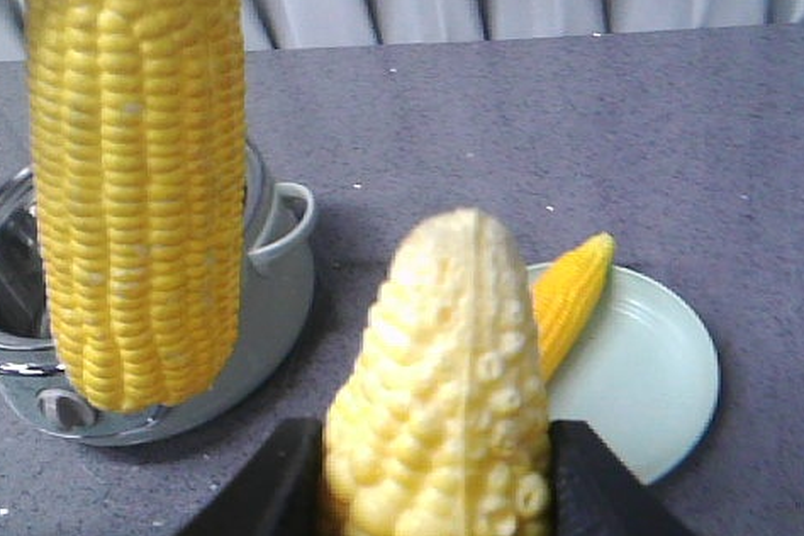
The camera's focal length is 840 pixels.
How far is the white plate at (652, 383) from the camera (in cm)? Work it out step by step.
Real size ≈ 10.1 cm
Edge pixels: (577, 342), (711, 415)
Size in the image = sqrt((711 - 577)^2 + (415 - 342)^2) = 153 px
Depth = focal length * real size / size in the image = 840 * 10.1 / 153 = 55.5 cm
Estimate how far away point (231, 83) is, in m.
0.197
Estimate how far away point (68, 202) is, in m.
0.192
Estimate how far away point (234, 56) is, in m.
0.197
